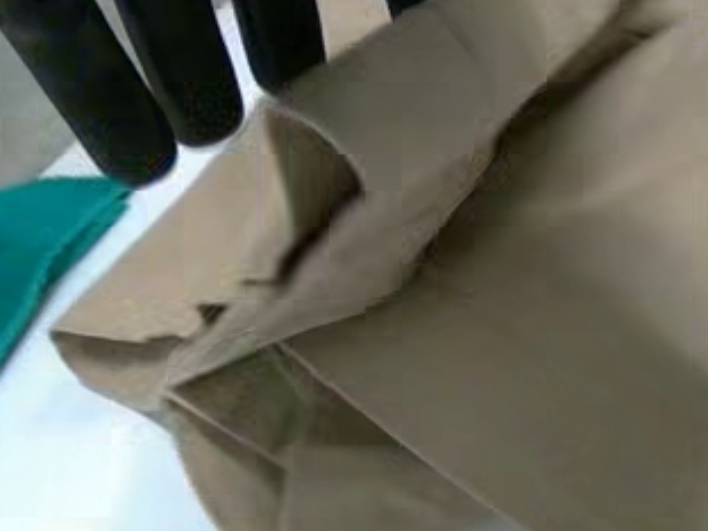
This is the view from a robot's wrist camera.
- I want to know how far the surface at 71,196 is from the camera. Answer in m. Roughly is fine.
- 0.48 m
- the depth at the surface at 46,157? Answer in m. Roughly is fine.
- 0.65 m
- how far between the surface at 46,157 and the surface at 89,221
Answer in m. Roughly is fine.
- 0.21 m
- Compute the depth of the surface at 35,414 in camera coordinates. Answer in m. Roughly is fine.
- 0.37 m
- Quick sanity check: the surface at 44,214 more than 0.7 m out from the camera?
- No
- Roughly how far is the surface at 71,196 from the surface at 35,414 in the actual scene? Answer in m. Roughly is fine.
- 0.15 m
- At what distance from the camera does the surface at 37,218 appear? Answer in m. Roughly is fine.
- 0.47 m
